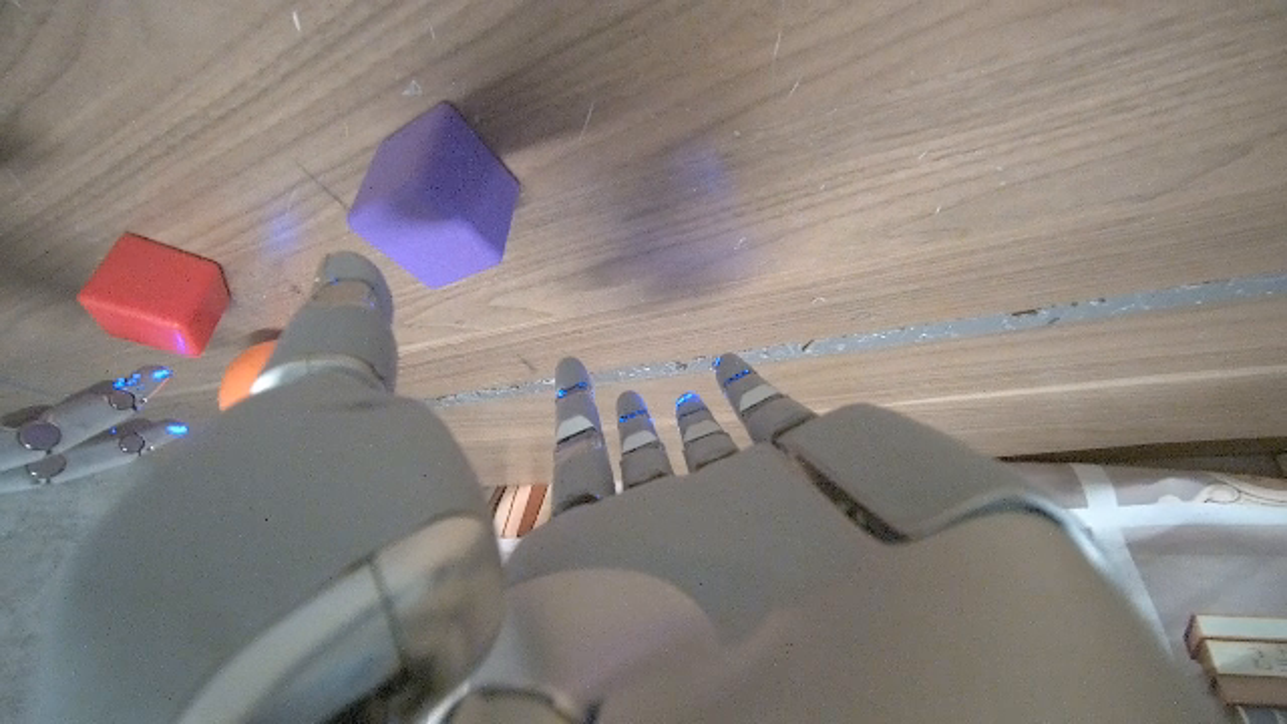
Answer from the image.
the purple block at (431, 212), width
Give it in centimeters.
I'd estimate 5.8 cm.

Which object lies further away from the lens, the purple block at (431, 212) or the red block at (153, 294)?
I think the red block.

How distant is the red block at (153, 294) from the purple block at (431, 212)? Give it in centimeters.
Close to 19.5 cm.

